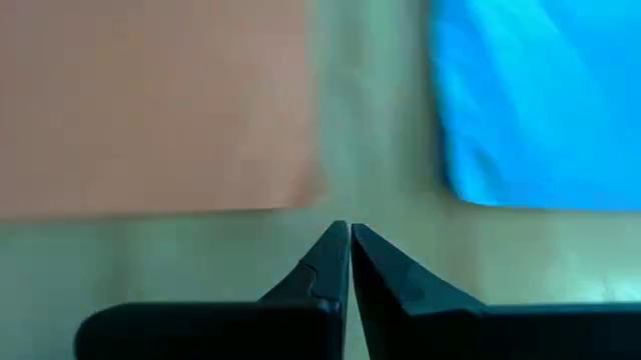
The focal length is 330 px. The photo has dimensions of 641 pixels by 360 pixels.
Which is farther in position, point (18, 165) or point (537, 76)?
point (537, 76)

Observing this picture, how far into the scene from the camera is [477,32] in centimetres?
15.5

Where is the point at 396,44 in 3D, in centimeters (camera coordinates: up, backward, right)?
(6.2, -14.7, 3.4)

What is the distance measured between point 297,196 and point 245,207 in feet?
0.065

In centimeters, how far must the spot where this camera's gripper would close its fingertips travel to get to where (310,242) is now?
2.0

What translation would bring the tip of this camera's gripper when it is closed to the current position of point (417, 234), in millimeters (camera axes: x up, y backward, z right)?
(-3, -22, 28)

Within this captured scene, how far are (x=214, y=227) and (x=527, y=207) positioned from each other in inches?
5.23

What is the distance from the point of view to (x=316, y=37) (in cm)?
13.8

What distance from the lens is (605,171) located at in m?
0.156

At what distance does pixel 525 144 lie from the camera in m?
0.149

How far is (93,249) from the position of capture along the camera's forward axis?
108 millimetres

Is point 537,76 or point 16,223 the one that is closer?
point 16,223

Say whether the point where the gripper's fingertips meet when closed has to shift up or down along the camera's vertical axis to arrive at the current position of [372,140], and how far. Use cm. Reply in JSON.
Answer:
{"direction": "up", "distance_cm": 3.5}

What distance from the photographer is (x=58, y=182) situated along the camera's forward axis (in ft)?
0.361

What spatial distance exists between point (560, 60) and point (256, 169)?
0.160 meters

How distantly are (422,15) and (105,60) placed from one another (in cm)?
13.6

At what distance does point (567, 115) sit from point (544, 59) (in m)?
0.030

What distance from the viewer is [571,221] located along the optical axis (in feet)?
0.479

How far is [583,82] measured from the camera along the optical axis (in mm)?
163

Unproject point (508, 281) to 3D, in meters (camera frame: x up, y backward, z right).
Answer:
(-0.042, -0.135, 0.079)

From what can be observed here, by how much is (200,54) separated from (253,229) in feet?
0.236

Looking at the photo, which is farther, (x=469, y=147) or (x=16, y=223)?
(x=469, y=147)

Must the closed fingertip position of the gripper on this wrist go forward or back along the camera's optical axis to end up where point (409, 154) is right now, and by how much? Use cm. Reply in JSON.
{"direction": "forward", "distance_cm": 2.7}

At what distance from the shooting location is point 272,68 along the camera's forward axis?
0.434 ft

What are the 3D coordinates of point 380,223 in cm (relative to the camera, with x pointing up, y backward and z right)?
(-1.7, -12.9, 2.3)
